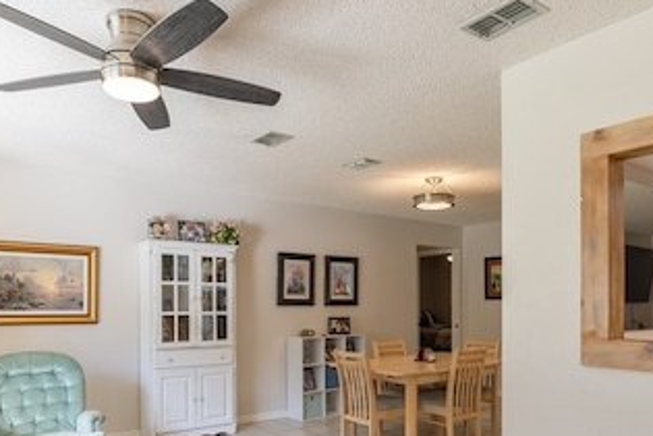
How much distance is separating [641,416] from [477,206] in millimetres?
4464

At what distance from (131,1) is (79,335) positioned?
3.24 metres

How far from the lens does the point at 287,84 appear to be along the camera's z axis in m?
2.92

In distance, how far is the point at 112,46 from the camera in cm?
220

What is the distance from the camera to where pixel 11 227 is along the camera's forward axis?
427 centimetres

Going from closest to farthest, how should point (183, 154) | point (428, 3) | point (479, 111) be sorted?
point (428, 3) → point (479, 111) → point (183, 154)

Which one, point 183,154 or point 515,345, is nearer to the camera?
point 515,345

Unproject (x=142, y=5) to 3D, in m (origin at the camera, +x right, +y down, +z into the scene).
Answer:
(-0.72, -0.80, 2.19)

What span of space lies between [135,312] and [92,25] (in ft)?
9.99

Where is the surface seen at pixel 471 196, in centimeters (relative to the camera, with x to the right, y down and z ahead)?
(156, -18, 577)

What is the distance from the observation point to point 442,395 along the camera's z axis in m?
6.58

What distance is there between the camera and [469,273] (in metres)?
7.60

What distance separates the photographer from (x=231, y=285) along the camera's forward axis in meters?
5.04

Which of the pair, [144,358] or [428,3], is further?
[144,358]

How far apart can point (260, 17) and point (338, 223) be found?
13.7 feet

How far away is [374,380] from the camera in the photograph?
13.4ft

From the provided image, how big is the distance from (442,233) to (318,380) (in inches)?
118

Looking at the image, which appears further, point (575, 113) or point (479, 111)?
point (479, 111)

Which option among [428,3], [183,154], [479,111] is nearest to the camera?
[428,3]

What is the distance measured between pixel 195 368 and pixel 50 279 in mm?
1464

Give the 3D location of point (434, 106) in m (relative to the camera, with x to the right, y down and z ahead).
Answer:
(0.64, -0.62, 3.26)

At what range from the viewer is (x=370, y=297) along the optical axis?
654 centimetres

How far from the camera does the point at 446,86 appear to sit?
2.97 m
